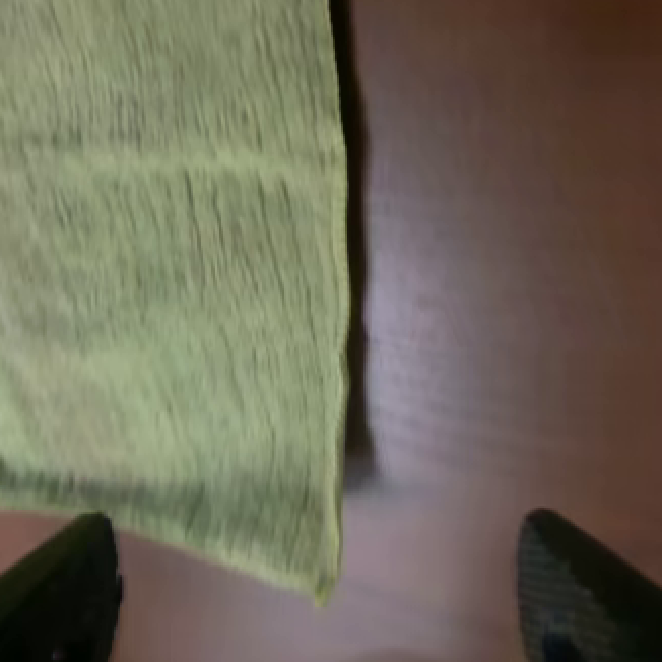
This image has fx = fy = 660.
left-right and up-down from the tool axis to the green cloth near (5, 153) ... left by 9.6 cm / up by 3.3 cm
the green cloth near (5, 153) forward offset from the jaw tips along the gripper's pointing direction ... 13.6 cm
